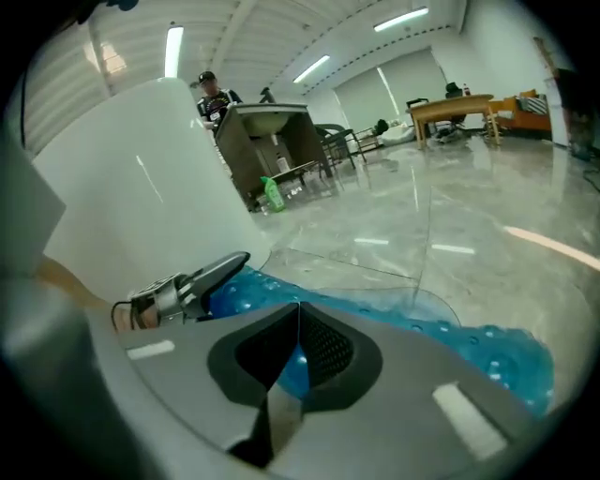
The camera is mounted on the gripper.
point (210, 169) distance from viewpoint - 28 cm.
point (340, 292) depth estimate - 21 cm.
point (428, 229) compared to point (414, 290), nearer - Point (414, 290).
point (179, 161) depth estimate - 23 cm.
farther item, point (385, 254) vs point (204, 277) - Point (385, 254).
